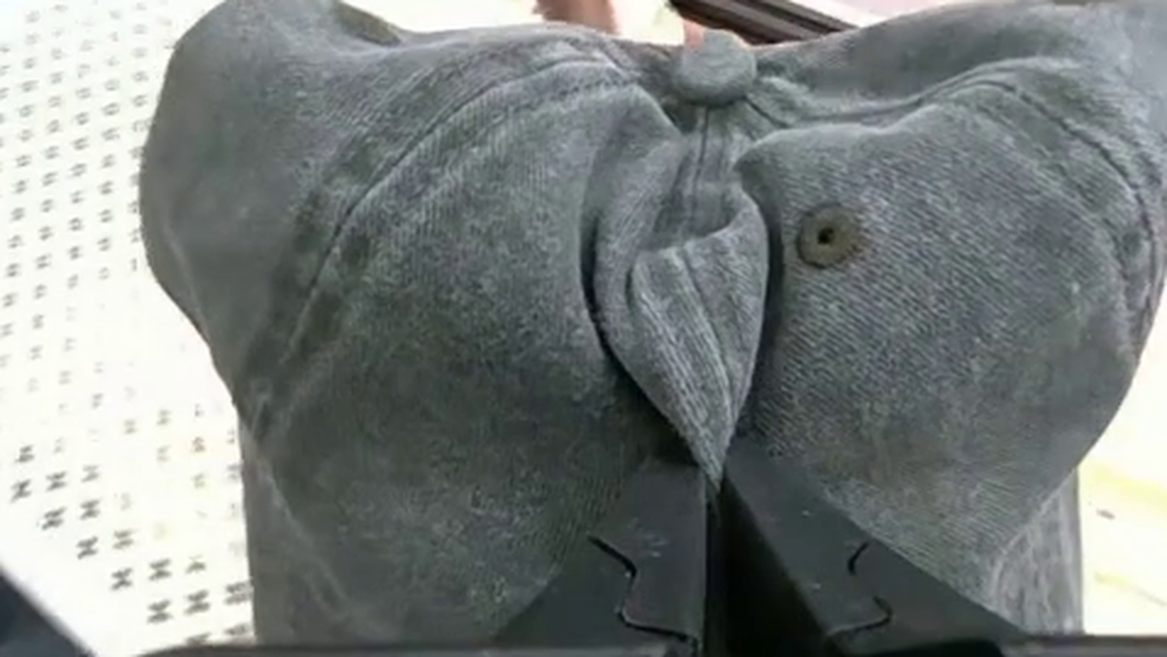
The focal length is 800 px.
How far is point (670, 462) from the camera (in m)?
0.095
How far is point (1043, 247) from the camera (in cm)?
11.0
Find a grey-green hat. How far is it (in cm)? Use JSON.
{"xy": [675, 260], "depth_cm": 10.8}
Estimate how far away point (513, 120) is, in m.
0.113
